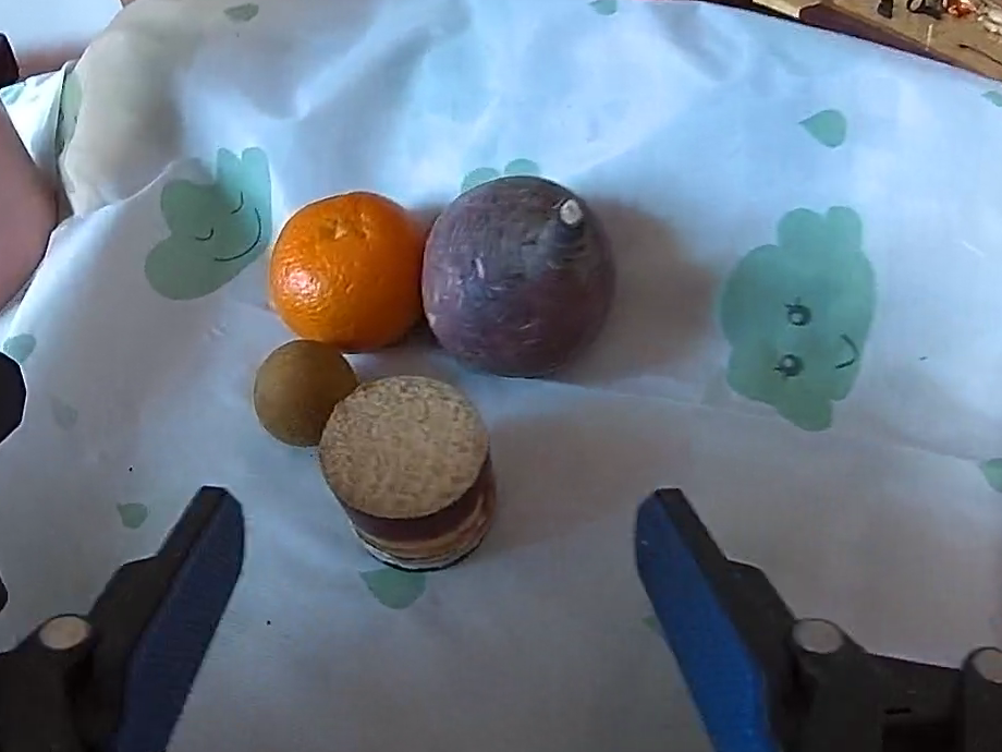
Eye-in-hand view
The breadth of the purple fruit at pixel (515, 267) is about 4.7 cm.
The camera sees the purple fruit at pixel (515, 267) at a depth of 15.1 cm.
Straight-line distance, the small yellow-brown fruit at pixel (304, 380) to the purple fruit at pixel (515, 267): 5.7 cm.
The depth of the small yellow-brown fruit at pixel (304, 380) is 16.0 cm.
